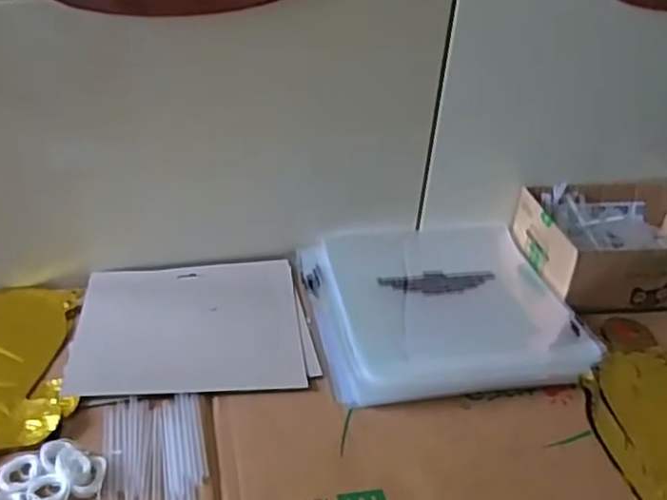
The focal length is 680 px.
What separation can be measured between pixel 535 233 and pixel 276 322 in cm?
27.5

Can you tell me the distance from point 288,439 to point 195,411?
7.7 cm

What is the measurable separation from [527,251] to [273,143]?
29.4 cm

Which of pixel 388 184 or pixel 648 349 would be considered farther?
pixel 388 184

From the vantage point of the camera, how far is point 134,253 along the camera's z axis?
2.311 feet

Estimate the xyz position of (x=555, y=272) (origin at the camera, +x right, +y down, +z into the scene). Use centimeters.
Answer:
(21.3, 2.1, 65.9)

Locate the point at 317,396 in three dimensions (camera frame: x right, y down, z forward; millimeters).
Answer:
(-13, 118, 544)

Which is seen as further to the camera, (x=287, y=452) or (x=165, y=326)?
(x=165, y=326)

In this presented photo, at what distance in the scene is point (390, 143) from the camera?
0.745 meters

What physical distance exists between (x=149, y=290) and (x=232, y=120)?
0.212 m

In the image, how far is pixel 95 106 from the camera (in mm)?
660

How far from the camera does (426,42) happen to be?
71.7cm

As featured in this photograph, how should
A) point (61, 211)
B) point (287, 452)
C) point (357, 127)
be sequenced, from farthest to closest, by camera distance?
point (357, 127)
point (61, 211)
point (287, 452)

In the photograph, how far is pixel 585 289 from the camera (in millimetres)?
639

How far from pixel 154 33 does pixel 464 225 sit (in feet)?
1.251

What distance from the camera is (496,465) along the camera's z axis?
501mm

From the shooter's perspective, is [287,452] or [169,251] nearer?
[287,452]

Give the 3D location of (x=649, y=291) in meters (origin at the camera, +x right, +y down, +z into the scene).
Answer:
(0.298, 0.039, 0.651)

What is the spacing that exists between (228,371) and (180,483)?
11.0cm

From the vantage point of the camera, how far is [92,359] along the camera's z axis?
0.557 meters

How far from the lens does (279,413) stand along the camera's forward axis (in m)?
0.529

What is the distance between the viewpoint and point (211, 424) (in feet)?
1.691

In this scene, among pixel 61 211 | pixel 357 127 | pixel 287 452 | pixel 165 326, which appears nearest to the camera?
pixel 287 452
